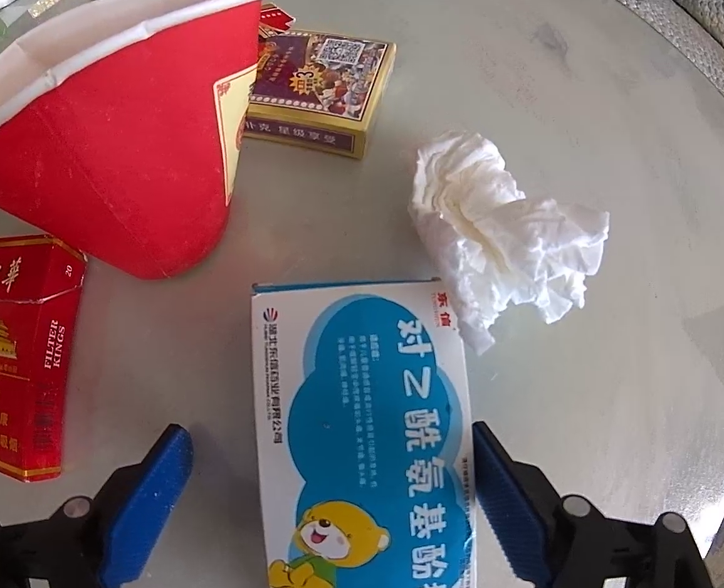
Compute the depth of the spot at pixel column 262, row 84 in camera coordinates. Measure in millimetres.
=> About 132 mm.
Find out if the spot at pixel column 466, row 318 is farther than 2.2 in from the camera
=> Yep.
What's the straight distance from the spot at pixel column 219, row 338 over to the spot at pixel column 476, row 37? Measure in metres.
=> About 0.212 m.
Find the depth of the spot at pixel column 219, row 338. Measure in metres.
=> About 0.121 m.
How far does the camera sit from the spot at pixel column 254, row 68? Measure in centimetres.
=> About 8.3 cm.
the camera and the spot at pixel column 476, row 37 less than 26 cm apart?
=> Yep.
